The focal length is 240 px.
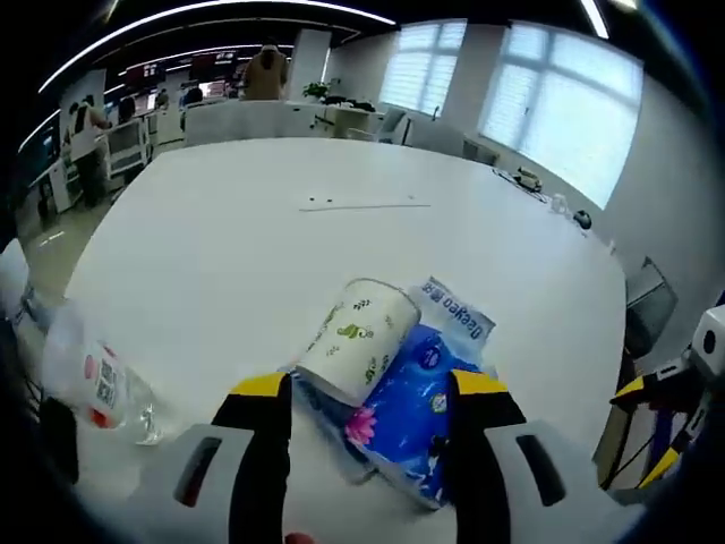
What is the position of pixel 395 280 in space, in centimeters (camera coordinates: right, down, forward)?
(3.3, 1.3, 29.8)

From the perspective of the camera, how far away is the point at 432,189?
609 mm

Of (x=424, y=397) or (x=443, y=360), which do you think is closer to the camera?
(x=424, y=397)

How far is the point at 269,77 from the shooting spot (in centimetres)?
160.1

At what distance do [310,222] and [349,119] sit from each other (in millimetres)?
3260

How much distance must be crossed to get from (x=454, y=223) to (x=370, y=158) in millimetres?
413

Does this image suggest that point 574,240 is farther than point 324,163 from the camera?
Yes

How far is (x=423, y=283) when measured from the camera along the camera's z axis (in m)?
0.30

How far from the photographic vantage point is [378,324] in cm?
15.0

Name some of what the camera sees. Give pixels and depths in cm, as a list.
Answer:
- glossy blue plastic pack [414, 415]: 15.6 cm
- paper cup [360, 340]: 14.2 cm

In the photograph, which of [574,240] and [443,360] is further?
[574,240]

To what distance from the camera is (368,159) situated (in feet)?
2.31

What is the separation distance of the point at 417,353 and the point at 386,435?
0.08 meters

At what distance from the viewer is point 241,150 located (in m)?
0.60

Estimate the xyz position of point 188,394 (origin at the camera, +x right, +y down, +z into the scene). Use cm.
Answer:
(-14.9, 10.2, 13.4)

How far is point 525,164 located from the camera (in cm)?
196.7

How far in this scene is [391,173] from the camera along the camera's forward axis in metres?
0.63

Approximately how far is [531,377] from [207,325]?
1.183ft
